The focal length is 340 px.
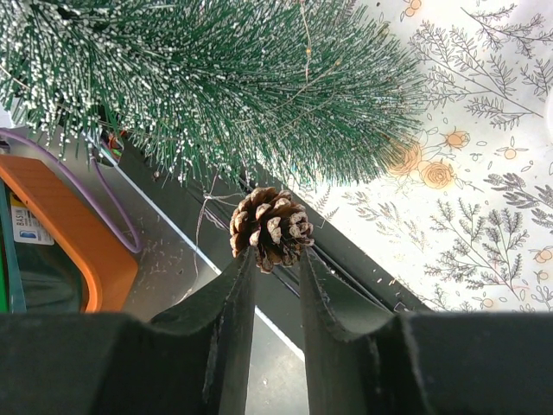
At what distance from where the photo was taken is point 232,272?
0.355 ft

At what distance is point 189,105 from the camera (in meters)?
0.146

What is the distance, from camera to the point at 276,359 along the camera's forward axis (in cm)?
46.8

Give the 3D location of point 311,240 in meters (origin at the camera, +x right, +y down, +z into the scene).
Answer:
(0.014, 0.013, 0.150)

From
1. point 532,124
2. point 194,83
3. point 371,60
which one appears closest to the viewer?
point 194,83

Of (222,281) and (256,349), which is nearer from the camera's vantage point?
(222,281)

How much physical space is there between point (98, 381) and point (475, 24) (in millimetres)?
387

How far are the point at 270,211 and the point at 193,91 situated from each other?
0.061m

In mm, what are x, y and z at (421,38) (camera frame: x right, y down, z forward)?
(138, -169, 328)

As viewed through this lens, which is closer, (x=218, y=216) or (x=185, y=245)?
(x=218, y=216)

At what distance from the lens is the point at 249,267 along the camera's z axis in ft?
0.401

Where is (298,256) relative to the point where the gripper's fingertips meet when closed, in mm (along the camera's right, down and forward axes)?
(10, 0, 0)

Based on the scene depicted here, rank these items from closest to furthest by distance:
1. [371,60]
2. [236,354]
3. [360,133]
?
[236,354], [371,60], [360,133]

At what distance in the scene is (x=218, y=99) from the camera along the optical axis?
153mm

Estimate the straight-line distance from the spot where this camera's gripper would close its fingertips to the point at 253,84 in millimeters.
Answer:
84

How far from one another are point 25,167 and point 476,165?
2.179 feet

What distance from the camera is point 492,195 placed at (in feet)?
1.060

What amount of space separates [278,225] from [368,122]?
0.136 metres

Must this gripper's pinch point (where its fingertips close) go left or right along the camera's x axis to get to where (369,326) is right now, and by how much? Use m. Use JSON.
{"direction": "right", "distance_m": 0.019}

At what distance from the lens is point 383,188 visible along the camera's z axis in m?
0.368

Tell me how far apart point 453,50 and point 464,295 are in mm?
243

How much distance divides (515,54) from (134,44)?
325mm

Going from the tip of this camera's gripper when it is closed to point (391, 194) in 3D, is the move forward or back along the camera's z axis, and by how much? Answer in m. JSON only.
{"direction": "forward", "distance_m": 0.216}

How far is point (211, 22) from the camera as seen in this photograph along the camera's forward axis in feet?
0.458

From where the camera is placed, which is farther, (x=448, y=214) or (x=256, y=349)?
(x=256, y=349)

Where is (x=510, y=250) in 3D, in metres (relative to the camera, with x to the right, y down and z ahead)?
(0.222, 0.038, 0.323)

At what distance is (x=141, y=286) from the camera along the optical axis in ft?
1.865
